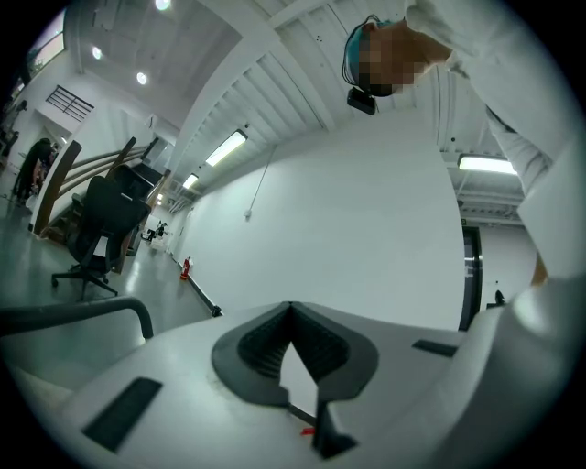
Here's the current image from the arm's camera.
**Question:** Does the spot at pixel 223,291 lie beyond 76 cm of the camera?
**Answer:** Yes.

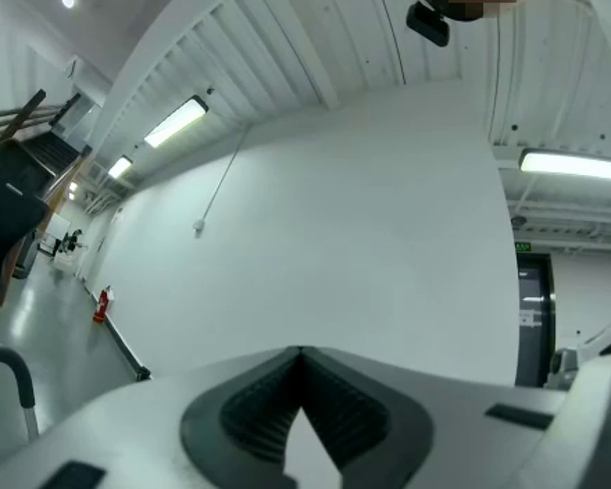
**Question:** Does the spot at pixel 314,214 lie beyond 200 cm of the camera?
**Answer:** No.

